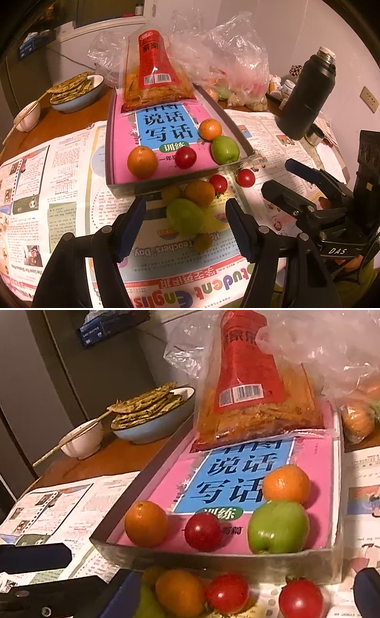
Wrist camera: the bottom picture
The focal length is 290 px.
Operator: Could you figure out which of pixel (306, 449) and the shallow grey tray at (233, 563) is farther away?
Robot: That would be pixel (306, 449).
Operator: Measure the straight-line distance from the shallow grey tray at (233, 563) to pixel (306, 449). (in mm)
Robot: About 186 mm apart.
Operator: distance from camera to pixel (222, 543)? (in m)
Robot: It's roughly 0.235 m from the lens.
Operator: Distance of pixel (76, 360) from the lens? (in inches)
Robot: Looks like 40.9 in.
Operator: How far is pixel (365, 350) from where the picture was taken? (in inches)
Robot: About 10.3 in from the camera.
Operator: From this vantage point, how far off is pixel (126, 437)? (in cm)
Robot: Around 54.2 cm.
